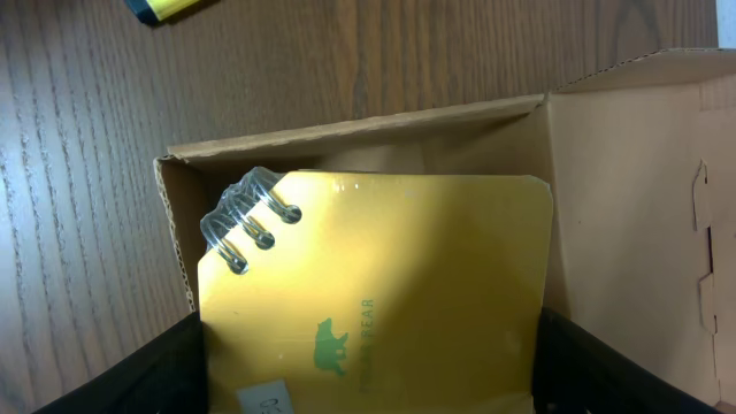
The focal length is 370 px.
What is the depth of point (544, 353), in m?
0.079
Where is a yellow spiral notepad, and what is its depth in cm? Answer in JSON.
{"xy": [372, 320], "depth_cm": 8.0}
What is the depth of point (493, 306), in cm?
8.1
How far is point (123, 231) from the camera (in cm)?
18.7
